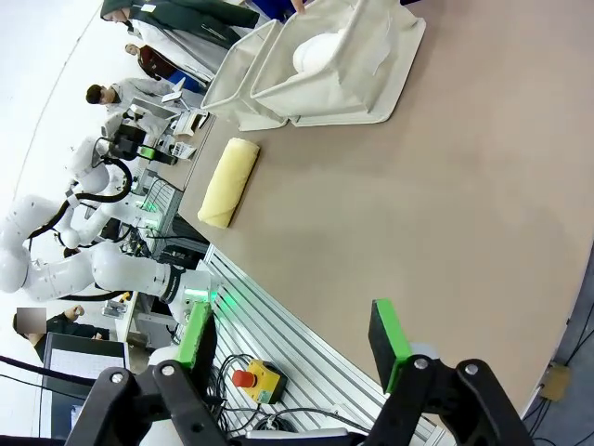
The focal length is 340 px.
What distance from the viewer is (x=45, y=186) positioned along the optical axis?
162.24 inches

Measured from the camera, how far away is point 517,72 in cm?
31.7

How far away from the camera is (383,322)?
0.120m

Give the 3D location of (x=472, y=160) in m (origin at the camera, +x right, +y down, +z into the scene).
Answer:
(0.200, -0.080, 0.346)

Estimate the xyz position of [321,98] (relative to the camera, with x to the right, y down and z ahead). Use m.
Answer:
(0.035, -0.200, 0.487)

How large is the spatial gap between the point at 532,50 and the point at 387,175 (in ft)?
0.873

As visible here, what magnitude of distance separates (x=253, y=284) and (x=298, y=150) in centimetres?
41.6

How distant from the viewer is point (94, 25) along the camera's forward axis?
13.116 feet

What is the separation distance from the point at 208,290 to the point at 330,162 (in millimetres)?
692

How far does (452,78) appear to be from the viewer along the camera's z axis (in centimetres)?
39.6

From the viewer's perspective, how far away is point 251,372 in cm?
68.5

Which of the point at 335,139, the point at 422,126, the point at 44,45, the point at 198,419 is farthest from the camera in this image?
the point at 44,45

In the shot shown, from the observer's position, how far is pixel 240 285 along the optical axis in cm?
95.4

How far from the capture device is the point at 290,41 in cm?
63.3

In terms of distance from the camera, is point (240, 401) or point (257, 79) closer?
point (257, 79)

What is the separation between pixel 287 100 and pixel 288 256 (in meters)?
0.268

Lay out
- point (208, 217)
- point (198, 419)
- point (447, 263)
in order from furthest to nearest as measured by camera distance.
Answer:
point (208, 217), point (447, 263), point (198, 419)

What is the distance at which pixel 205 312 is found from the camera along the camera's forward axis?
0.426 ft

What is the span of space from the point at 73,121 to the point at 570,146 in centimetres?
565.8

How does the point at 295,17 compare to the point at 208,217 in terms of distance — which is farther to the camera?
the point at 208,217

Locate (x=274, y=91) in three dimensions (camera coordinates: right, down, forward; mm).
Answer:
(-41, -232, 532)

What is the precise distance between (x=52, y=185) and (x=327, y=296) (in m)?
5.399

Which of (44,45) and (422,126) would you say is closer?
(422,126)
